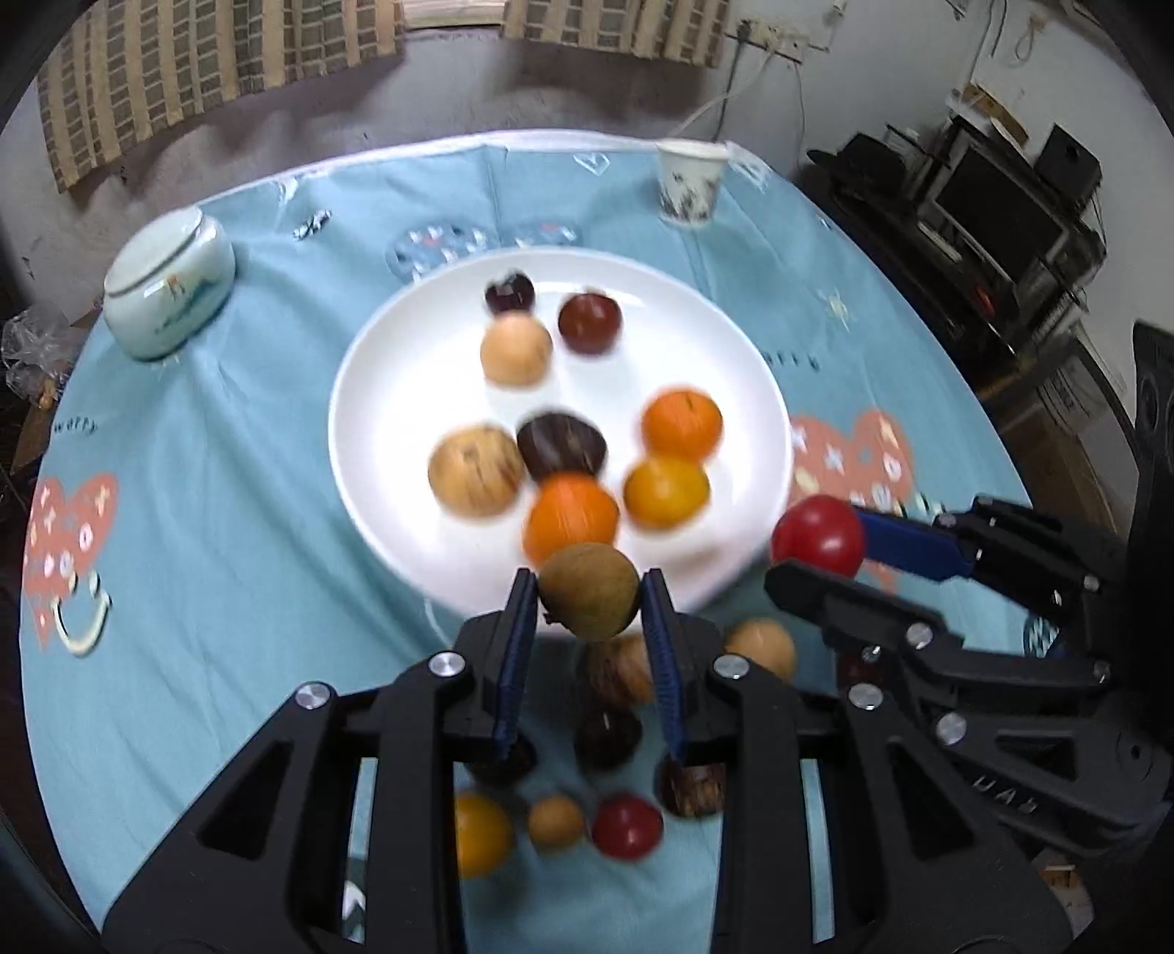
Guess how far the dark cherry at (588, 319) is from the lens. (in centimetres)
25.7 cm
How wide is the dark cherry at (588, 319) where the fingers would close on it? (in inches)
1.5 in
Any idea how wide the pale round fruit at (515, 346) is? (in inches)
1.6 in
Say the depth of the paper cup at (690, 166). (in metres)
0.335 m
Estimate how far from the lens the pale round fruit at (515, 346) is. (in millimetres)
242 mm
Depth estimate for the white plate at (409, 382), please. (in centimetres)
24.7 cm
